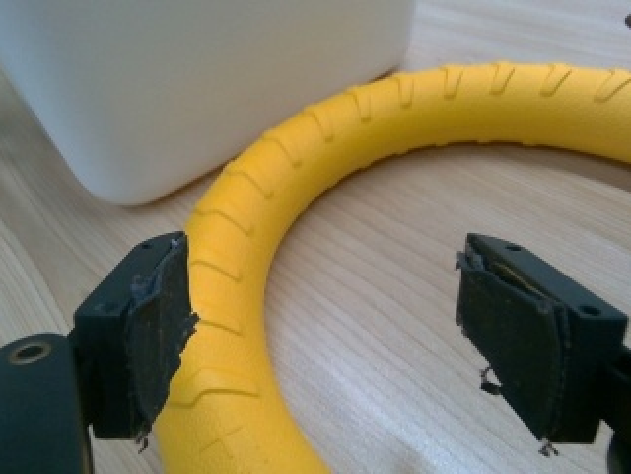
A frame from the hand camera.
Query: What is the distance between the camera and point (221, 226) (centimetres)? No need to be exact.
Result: 17 cm
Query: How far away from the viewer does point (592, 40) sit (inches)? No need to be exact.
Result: 13 in
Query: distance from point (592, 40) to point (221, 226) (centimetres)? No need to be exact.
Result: 31 cm
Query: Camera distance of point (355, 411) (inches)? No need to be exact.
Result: 6 in
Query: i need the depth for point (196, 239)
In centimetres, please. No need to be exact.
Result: 16 cm
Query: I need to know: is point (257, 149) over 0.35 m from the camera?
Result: No
